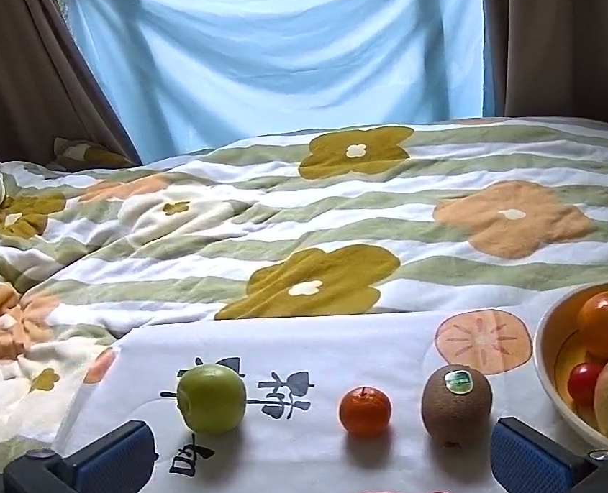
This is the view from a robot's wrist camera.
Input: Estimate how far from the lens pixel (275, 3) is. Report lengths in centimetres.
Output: 153.9 centimetres, roughly.
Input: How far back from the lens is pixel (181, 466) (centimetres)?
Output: 36.4 centimetres or so.
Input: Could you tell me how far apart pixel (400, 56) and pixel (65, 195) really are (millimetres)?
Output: I get 1063 millimetres.
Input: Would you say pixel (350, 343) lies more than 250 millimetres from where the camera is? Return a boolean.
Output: True
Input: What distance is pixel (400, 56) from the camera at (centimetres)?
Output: It's 158.9 centimetres away.
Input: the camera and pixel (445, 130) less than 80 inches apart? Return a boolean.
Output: True
